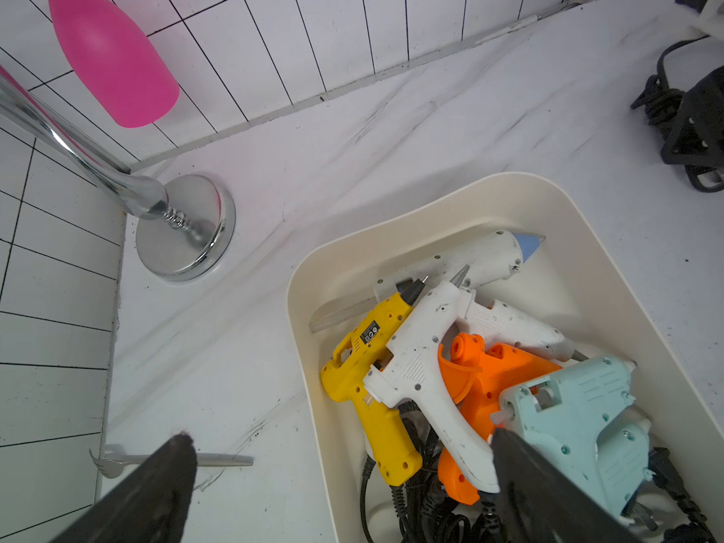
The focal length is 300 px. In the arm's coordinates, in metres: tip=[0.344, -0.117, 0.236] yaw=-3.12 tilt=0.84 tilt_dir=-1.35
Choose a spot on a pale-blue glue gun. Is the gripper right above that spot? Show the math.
Pale-blue glue gun: at (581, 414)
Spot straight below the gripper: (377, 411)
Error right in the image ≈ 0.134 m
Error up in the image ≈ 0.000 m
Image right, in the arm's axes = (cos(yaw), sin(yaw)) = (cos(-3.12), sin(-3.12)) = (-1.000, -0.022)
Image up, in the arm's axes = (-sin(yaw), cos(yaw)) = (0.022, -1.000)
Move = error right × image right + error up × image up = 0.134 × (-1.000, -0.022) + 0.000 × (0.022, -1.000) = (-0.134, -0.003) m
New position = tip + move = (0.344, -0.117) + (-0.134, -0.003) = (0.210, -0.120) m
Length of the move = √((-0.134)² + (-0.003)²) = 0.134 m
Lined up (within 0.02 m)? 0.134 ≥ 0.02, so no
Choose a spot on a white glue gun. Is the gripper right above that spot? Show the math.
White glue gun: at (426, 371)
Spot straight below the gripper: (377, 411)
Error right in the image ≈ 0.039 m
Error up in the image ≈ 0.026 m
Image right, in the arm's axes = (cos(yaw), sin(yaw)) = (cos(-3.12), sin(-3.12)) = (-1.000, -0.022)
Image up, in the arm's axes = (-sin(yaw), cos(yaw)) = (0.022, -1.000)
Move = error right × image right + error up × image up = 0.039 × (-1.000, -0.022) + 0.026 × (0.022, -1.000) = (-0.038, -0.027) m
New position = tip + move = (0.344, -0.117) + (-0.038, -0.027) = (0.306, -0.144) m
Length of the move = √((-0.038)² + (-0.027)²) = 0.047 m
Lined up (within 0.02 m)? 0.047 ≥ 0.02, so no
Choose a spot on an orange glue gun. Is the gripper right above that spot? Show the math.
Orange glue gun: at (492, 371)
Spot straight below the gripper: (377, 411)
Error right in the image ≈ 0.087 m
Error up in the image ≈ 0.027 m
Image right, in the arm's axes = (cos(yaw), sin(yaw)) = (cos(-3.12), sin(-3.12)) = (-1.000, -0.022)
Image up, in the arm's axes = (-sin(yaw), cos(yaw)) = (0.022, -1.000)
Move = error right × image right + error up × image up = 0.087 × (-1.000, -0.022) + 0.027 × (0.022, -1.000) = (-0.086, -0.029) m
New position = tip + move = (0.344, -0.117) + (-0.086, -0.029) = (0.258, -0.146) m
Length of the move = √((-0.086)² + (-0.029)²) = 0.091 m
Lined up (within 0.02 m)? 0.091 ≥ 0.02, so no
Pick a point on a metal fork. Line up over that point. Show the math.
Metal fork: at (224, 460)
Spot straight below the gripper: (377, 411)
Error right in the image ≈ -0.170 m
Error up in the image ≈ -0.050 m
Image right, in the arm's axes = (cos(yaw), sin(yaw)) = (cos(-3.12), sin(-3.12)) = (-1.000, -0.022)
Image up, in the arm's axes = (-sin(yaw), cos(yaw)) = (0.022, -1.000)
Move = error right × image right + error up × image up = -0.170 × (-1.000, -0.022) + (-0.050) × (0.022, -1.000) = (0.169, 0.054) m
New position = tip + move = (0.344, -0.117) + (0.169, 0.054) = (0.513, -0.063) m
Length of the move = √(0.169² + 0.054²) = 0.177 m
Lined up to begin with (within 0.02 m)? 0.177 ≥ 0.02, so no
